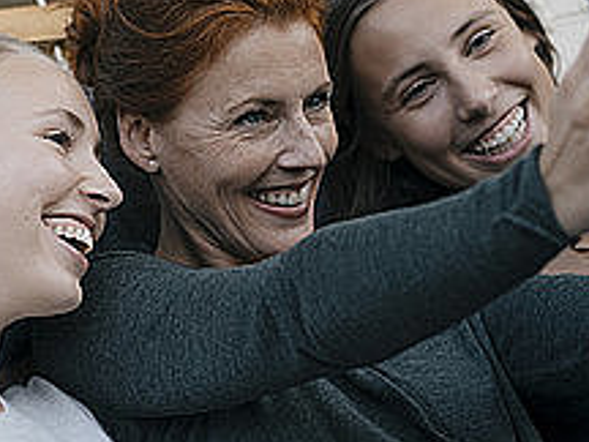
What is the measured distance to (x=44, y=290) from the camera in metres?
1.55

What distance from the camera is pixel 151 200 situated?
6.21 feet

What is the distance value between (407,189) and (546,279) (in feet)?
0.87

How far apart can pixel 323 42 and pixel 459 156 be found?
186 millimetres

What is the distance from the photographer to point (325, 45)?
2040 millimetres

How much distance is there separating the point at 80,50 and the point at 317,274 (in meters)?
0.55

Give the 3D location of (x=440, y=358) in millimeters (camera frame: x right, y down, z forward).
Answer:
(133, 126, 1780)

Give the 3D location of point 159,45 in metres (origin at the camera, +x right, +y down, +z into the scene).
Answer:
(-0.12, -0.16, 1.79)

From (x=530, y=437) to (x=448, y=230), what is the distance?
1.57 ft

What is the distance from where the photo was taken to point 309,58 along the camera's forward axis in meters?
1.81

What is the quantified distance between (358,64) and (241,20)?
28cm

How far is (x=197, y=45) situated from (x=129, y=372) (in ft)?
1.13

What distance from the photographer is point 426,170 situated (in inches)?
81.4

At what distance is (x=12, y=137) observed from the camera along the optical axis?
62.4 inches

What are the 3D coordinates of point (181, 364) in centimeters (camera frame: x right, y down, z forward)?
(-9, 11, 155)

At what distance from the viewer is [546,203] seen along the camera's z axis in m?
1.34

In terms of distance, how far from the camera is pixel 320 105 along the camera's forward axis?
6.04 ft

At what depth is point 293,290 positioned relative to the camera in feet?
4.85
